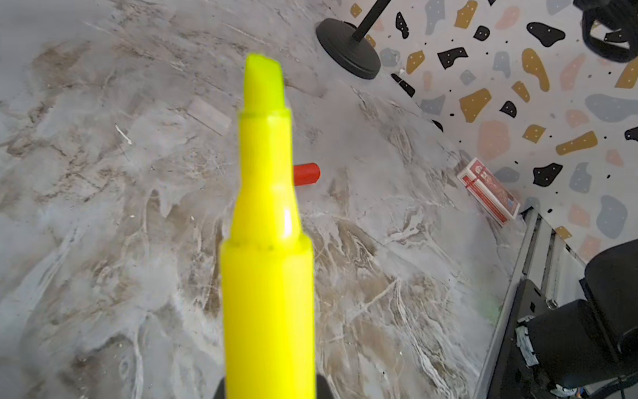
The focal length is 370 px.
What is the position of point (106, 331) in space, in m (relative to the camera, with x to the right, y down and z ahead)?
(-0.110, 0.064, 0.186)

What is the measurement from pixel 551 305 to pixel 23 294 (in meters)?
0.51

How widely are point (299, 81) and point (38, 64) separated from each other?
271mm

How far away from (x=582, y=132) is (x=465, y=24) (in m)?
0.23

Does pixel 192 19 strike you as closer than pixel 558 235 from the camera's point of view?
Yes

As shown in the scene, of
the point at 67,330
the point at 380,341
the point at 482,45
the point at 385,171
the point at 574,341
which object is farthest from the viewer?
the point at 482,45

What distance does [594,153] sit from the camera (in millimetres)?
597

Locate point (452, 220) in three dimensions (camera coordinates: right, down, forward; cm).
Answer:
(15.8, 2.3, 47.3)

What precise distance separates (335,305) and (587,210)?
0.52 m

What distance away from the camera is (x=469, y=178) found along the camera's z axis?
0.55 metres

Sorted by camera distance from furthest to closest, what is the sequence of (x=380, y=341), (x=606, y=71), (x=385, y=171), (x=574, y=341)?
(x=606, y=71)
(x=385, y=171)
(x=574, y=341)
(x=380, y=341)

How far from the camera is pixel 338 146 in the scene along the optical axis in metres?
0.42

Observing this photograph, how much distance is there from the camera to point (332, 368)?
258 millimetres

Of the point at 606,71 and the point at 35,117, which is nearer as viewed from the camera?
the point at 35,117

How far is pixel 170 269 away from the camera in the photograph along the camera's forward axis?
8.86 inches

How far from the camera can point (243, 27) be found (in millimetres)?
440

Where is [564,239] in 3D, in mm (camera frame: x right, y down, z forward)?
(392, 59, 655)

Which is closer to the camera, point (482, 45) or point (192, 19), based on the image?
point (192, 19)

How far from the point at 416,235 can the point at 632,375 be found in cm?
19.1

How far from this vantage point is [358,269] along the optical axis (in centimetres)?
32.7

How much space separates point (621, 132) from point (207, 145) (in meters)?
0.59

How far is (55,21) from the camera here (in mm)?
273

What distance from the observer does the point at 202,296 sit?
22.8 cm
